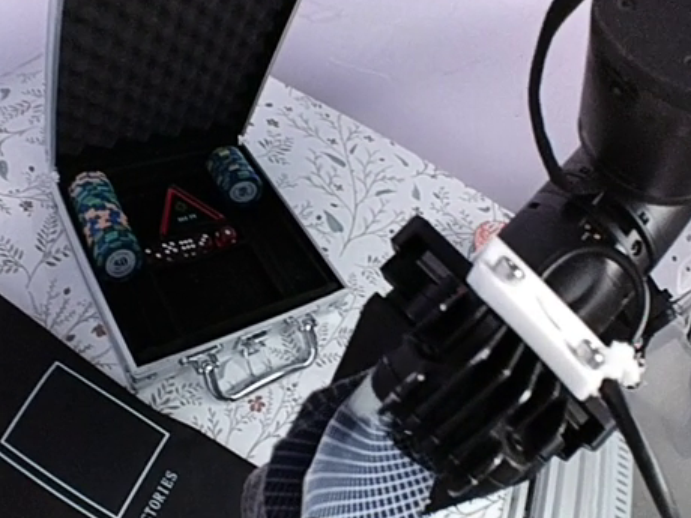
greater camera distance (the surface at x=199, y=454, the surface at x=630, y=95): The surface at x=199, y=454
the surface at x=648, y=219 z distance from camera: 16.4 cm
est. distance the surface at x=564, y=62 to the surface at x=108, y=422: 66.4 cm
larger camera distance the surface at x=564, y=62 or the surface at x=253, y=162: The surface at x=564, y=62
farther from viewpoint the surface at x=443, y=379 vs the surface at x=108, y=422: The surface at x=108, y=422
